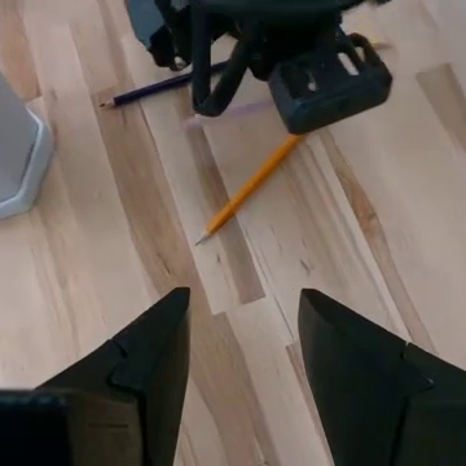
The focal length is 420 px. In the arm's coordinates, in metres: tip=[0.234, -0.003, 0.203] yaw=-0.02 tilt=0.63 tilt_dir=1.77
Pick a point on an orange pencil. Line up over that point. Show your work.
Orange pencil: at (229, 211)
Going straight down, the gripper lands at: (274, 337)
Offset right in the image ≈ -0.033 m
Offset up in the image ≈ 0.101 m
Image right, in the arm's axes = (cos(yaw), sin(yaw)) = (cos(-0.02), sin(-0.02)) = (1.000, -0.020)
Image up, in the arm's axes = (-sin(yaw), cos(yaw)) = (0.020, 1.000)
Move = offset right × image right + offset up × image up = -0.033 × (1.000, -0.020) + 0.101 × (0.020, 1.000) = (-0.031, 0.102) m
Target = tip + move = (0.234, -0.003) + (-0.031, 0.102) = (0.203, 0.099) m
Distance to move = √((-0.031)² + 0.102²) = 0.107 m
Lined up already (within 0.02 m)? 0.107 ≥ 0.02, so no
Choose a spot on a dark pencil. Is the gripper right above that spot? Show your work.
Dark pencil: at (177, 82)
Going straight down, the gripper lands at: (274, 337)
Offset right in the image ≈ -0.079 m
Offset up in the image ≈ 0.226 m
Image right, in the arm's axes = (cos(yaw), sin(yaw)) = (cos(-0.02), sin(-0.02)) = (1.000, -0.020)
Image up, in the arm's axes = (-sin(yaw), cos(yaw)) = (0.020, 1.000)
Move = offset right × image right + offset up × image up = -0.079 × (1.000, -0.020) + 0.226 × (0.020, 1.000) = (-0.074, 0.228) m
Target = tip + move = (0.234, -0.003) + (-0.074, 0.228) = (0.160, 0.225) m
Distance to move = √((-0.074)² + 0.228²) = 0.240 m
Lined up (within 0.02 m)? 0.240 ≥ 0.02, so no
